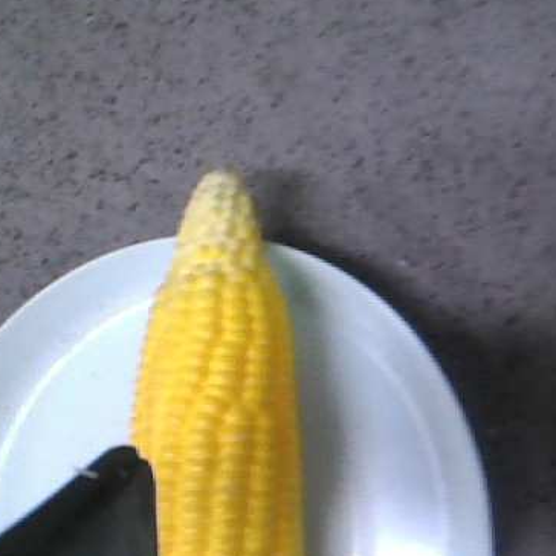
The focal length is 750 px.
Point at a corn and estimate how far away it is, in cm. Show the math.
Position in the image: (217, 433)
Opposite edges: (133, 421), (296, 424)
Size in pixels = sqrt((296 - 133)^2 + (424 - 421)^2) = 163 px
Real size ≈ 4.3 cm
Distance = focal length * real size / size in pixels = 750 * 4.3 / 163 = 19.8 cm
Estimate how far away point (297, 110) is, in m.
0.254
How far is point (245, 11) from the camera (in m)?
0.265
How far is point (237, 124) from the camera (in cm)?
25.9
